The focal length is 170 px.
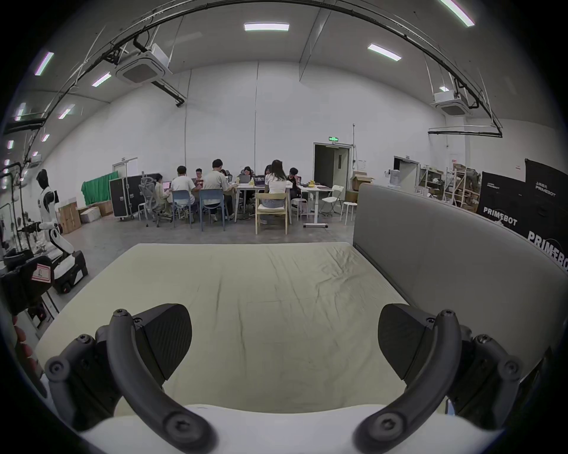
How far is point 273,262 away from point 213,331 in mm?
604

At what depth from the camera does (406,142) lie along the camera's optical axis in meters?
5.77

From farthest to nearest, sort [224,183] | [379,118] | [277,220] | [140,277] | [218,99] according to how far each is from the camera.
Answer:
[379,118]
[218,99]
[277,220]
[224,183]
[140,277]

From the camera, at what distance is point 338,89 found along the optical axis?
190.29 inches

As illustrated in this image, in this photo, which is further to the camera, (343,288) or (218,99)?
(218,99)

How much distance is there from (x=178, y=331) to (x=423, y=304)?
2.894 ft

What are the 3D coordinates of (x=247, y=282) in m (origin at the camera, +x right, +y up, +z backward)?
(-0.199, -0.299, -0.868)

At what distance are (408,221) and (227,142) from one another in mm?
5935

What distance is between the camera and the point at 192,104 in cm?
445.5

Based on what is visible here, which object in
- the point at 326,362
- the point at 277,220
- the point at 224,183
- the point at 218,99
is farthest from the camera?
the point at 218,99

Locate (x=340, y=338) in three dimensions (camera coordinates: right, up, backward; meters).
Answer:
(0.217, -0.425, -0.527)

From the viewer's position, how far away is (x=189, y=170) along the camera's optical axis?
528.1cm

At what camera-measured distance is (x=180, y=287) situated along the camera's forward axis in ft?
2.51

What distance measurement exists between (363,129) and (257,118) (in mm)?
4103

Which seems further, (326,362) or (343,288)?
(343,288)

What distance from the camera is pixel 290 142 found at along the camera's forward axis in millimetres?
5437

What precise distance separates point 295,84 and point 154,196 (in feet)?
19.10

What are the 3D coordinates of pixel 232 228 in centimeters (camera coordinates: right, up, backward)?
(-99.5, -3.0, -317.3)

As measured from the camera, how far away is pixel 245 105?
477.2 cm

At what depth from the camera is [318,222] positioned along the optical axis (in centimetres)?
370.7

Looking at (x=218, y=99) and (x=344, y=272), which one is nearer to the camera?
(x=344, y=272)

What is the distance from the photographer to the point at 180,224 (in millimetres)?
3390

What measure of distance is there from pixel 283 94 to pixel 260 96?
80.1cm
